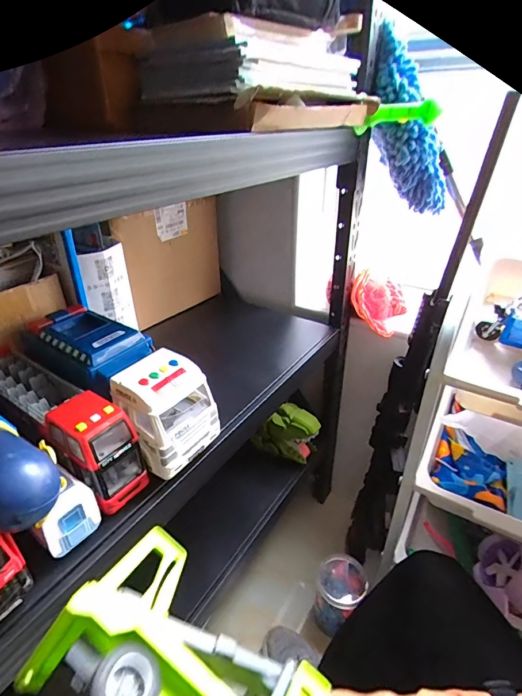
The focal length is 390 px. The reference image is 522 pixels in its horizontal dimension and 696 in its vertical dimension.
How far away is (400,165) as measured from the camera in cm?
63.0

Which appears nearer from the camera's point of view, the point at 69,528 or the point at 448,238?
the point at 69,528

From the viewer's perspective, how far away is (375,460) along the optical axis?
82.6cm

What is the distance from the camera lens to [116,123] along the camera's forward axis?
525 millimetres

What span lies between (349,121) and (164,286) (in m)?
0.447

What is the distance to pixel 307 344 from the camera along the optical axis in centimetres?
85.0

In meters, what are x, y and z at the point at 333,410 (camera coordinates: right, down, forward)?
(0.169, 0.146, 0.913)

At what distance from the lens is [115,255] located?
0.631m

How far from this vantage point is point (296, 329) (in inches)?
33.36

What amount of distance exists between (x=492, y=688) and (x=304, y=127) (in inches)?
22.83

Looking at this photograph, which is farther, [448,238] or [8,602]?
[448,238]

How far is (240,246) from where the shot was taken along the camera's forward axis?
33.85 inches

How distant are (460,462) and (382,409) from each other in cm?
23.5

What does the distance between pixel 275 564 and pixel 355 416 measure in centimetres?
41.6

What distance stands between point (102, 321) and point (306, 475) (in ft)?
2.471

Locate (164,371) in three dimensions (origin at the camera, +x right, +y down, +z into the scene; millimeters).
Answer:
(-110, 27, 451)

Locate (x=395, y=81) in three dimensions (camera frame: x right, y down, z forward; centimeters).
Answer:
(19.9, -39.6, 58.4)

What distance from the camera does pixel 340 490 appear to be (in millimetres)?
1042

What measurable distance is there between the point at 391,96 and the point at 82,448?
2.105ft

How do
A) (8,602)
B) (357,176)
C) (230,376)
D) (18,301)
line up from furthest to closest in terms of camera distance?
1. (230,376)
2. (357,176)
3. (18,301)
4. (8,602)

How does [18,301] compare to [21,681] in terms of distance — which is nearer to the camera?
[21,681]

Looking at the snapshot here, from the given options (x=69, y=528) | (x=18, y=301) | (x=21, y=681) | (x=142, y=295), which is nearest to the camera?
(x=21, y=681)

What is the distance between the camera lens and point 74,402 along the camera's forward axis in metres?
0.426
